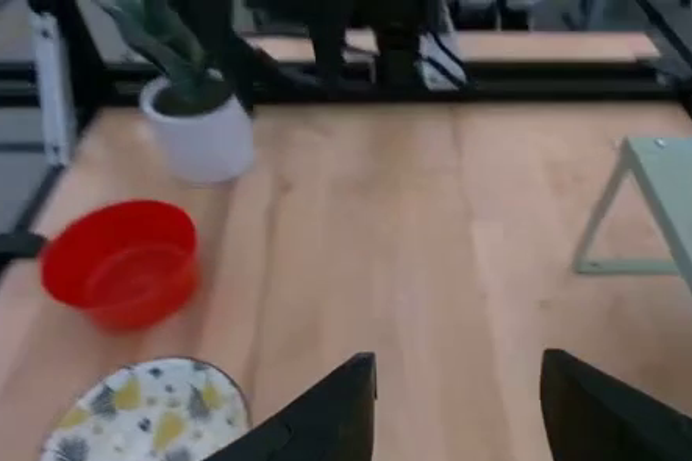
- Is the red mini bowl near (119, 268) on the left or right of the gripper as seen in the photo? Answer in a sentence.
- The answer is left.
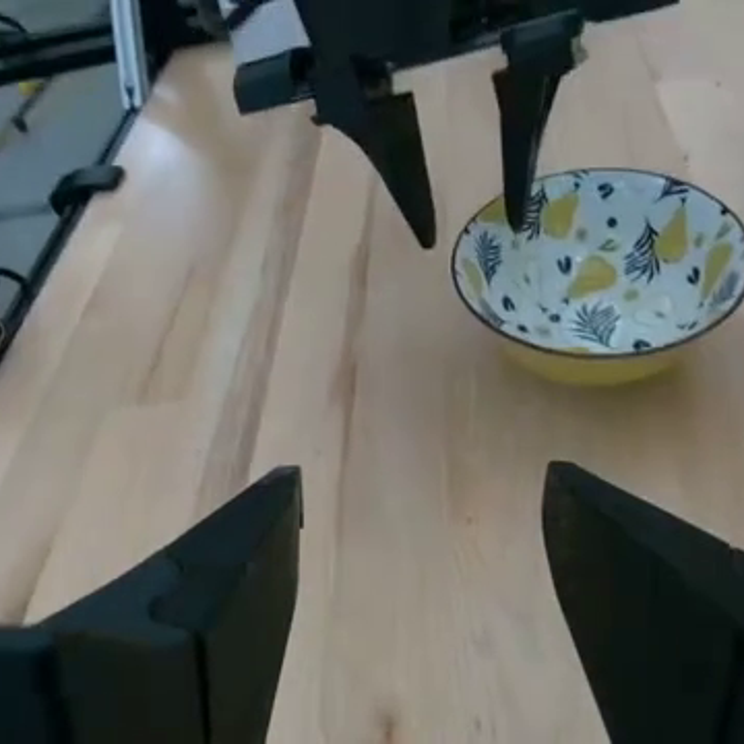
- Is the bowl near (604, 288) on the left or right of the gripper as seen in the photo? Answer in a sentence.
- The answer is right.
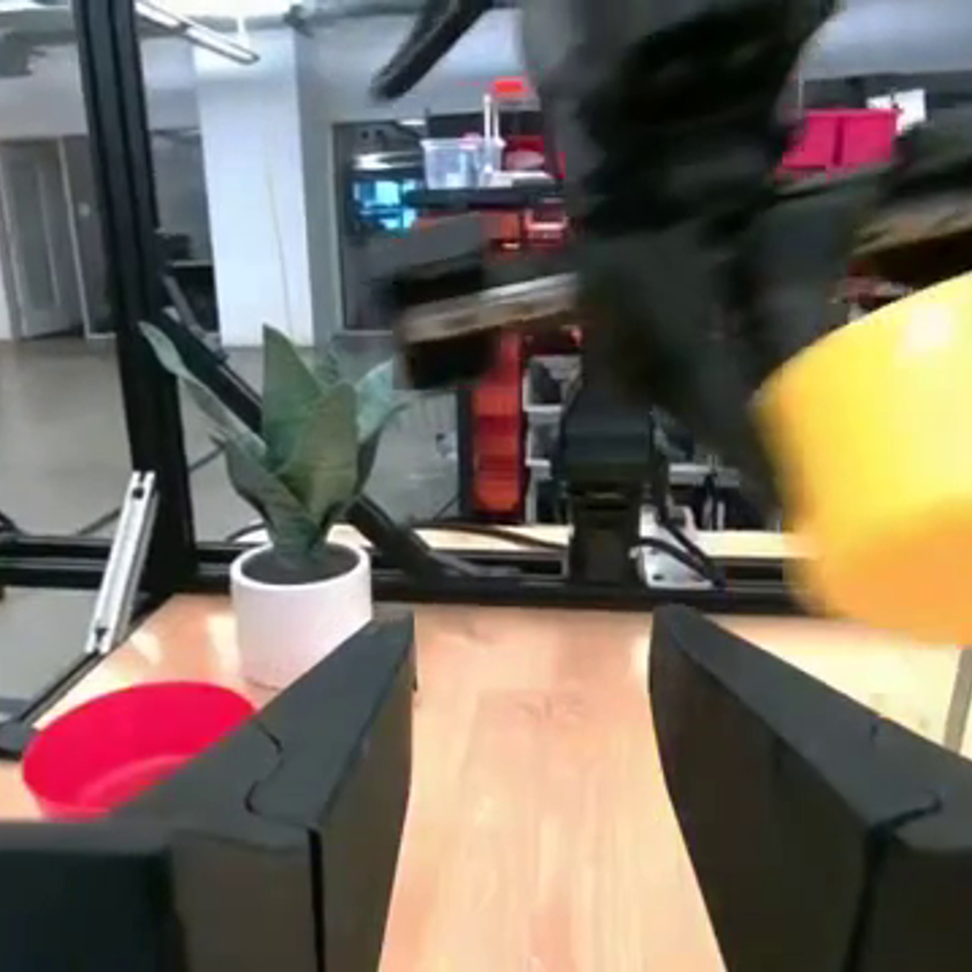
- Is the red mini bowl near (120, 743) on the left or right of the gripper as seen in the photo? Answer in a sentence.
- The answer is left.
